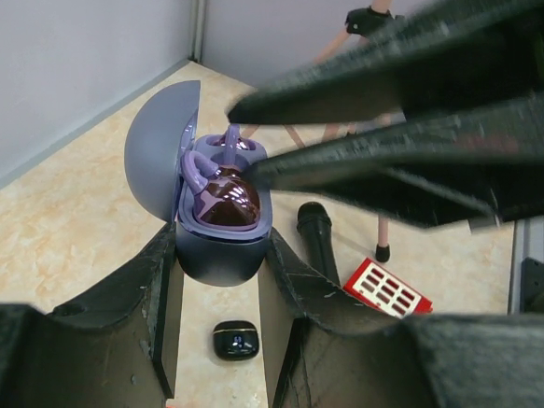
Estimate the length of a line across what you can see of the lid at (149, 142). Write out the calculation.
Real size ≈ 1.6 cm
Edges: (127, 137), (183, 151)
Size in pixels = sqrt((183 - 127)^2 + (151 - 137)^2) = 58 px
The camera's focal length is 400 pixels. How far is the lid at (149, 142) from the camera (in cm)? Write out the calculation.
Depth = focal length * real size / size in pixels = 400 * 1.6 / 58 = 11.0 cm
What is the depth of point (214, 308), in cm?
50.7
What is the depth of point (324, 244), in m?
0.552
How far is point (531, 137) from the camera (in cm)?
9.0
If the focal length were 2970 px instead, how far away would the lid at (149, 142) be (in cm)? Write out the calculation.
Depth = focal length * real size / size in pixels = 2970 * 1.6 / 58 = 81.9 cm
